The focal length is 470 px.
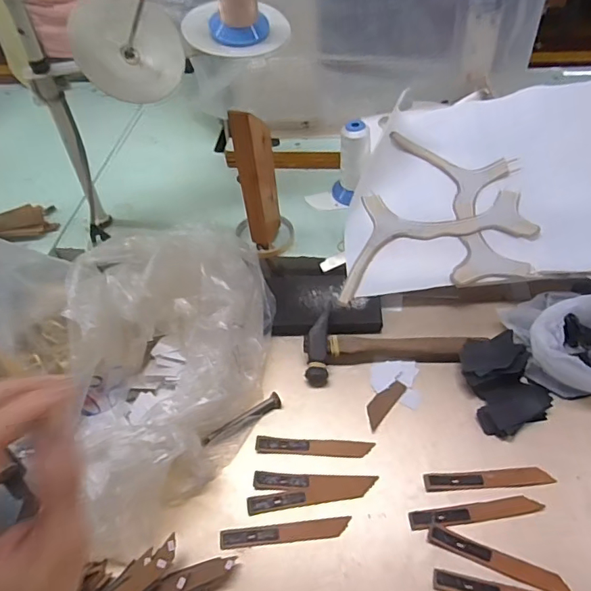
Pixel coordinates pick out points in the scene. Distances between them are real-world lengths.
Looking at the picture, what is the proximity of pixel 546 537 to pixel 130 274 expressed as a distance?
49.9cm

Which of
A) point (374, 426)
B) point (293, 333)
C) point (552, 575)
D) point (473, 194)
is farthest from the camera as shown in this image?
point (473, 194)

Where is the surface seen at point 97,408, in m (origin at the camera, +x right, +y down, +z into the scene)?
(-0.219, 0.125, 0.524)

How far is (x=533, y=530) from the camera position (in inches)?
17.33

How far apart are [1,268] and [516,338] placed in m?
0.60

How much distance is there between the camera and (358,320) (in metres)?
0.59

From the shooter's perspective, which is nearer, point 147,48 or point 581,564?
point 581,564

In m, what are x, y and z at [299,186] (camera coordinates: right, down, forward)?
(0.006, -0.165, 0.720)

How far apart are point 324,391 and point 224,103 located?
48.8 centimetres

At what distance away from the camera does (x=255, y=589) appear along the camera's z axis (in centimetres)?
43.0

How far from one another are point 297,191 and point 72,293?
360 millimetres

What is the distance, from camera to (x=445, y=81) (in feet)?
2.46

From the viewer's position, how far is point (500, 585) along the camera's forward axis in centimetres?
41.5

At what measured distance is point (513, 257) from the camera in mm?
593

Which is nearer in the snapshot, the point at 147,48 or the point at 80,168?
the point at 147,48

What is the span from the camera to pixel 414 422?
0.52 m

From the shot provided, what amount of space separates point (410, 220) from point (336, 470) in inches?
13.79

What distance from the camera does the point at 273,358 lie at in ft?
1.90

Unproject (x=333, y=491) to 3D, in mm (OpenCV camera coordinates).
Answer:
(38, 196, 475)

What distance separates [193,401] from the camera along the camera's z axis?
0.48 metres

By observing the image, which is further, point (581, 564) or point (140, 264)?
point (140, 264)

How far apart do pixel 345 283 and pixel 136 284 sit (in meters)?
0.26

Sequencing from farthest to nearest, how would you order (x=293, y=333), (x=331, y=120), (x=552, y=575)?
(x=331, y=120) → (x=293, y=333) → (x=552, y=575)
